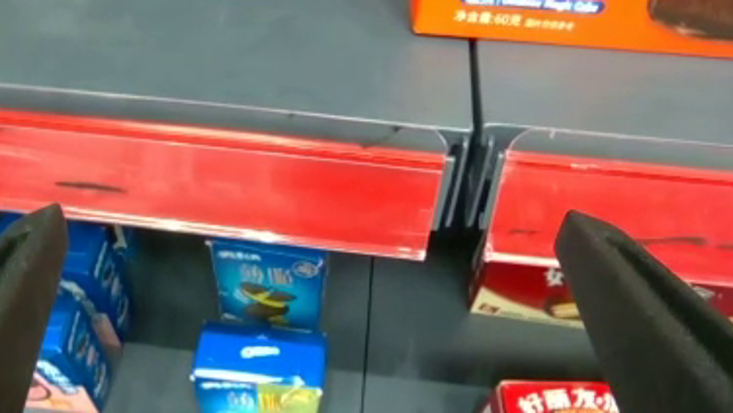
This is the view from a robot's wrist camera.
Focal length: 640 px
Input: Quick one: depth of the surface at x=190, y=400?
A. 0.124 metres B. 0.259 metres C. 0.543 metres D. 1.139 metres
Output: C
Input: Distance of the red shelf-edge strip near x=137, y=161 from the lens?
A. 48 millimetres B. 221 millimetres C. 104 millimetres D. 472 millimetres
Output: B
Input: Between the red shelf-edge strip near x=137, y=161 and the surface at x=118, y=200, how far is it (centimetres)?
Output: 1.9 centimetres
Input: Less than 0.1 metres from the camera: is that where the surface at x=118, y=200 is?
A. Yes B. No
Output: B
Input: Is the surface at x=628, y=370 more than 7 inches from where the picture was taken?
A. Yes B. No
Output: B
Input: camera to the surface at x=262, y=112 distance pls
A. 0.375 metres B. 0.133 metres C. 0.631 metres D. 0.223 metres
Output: D
